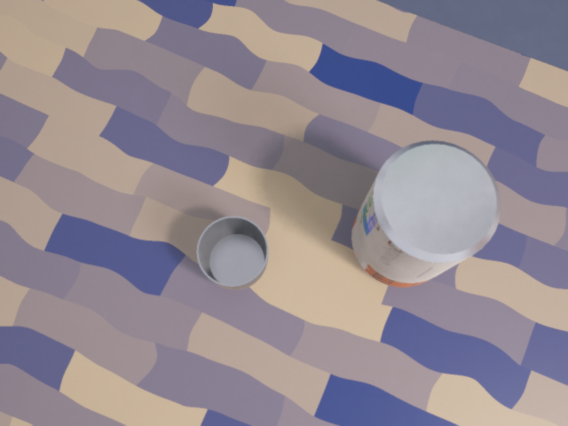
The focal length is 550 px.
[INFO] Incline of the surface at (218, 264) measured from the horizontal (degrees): 0
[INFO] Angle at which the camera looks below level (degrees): 75
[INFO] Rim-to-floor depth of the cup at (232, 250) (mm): 38
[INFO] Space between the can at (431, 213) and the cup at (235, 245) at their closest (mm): 63
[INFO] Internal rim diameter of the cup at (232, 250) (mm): 47
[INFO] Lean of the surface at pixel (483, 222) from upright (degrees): 90
